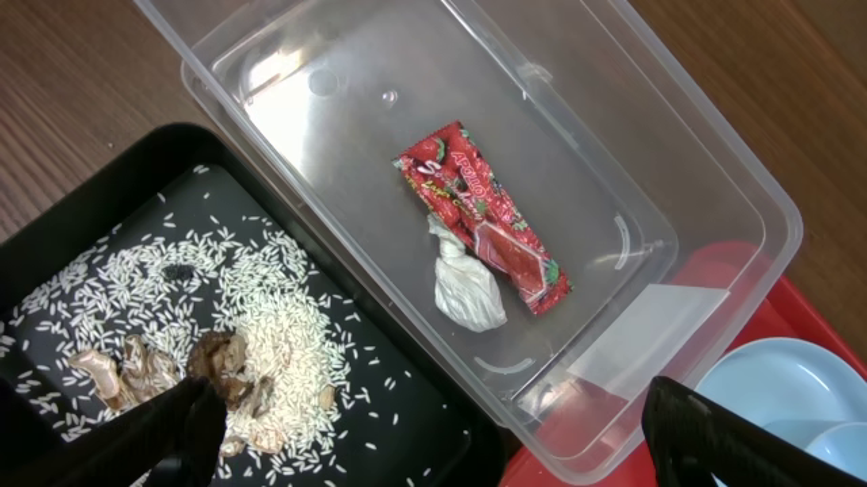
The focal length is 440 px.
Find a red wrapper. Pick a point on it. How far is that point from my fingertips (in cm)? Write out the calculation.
Where the fingertips would meet: pixel (430, 400), depth ≈ 9.5 cm
Red wrapper: pixel (443, 167), depth ≈ 28.0 cm
Forward = object depth - fingertip depth = 28.0 - 9.5 = 18.5 cm
Right of the fingertips ≈ 0.6 cm
Down from the fingertips ≈ -8.3 cm
Total distance = sqrt(forward^2 + right^2 + down^2) = sqrt(18.5^2 + 0.6^2 + (-8.3)^2) = 20.3 cm
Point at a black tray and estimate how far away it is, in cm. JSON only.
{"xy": [443, 438], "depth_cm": 27.7}
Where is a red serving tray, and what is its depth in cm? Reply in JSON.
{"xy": [787, 317], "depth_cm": 32.7}
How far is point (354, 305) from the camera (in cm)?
27.7
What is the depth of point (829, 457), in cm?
31.4
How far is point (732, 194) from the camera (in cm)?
24.3
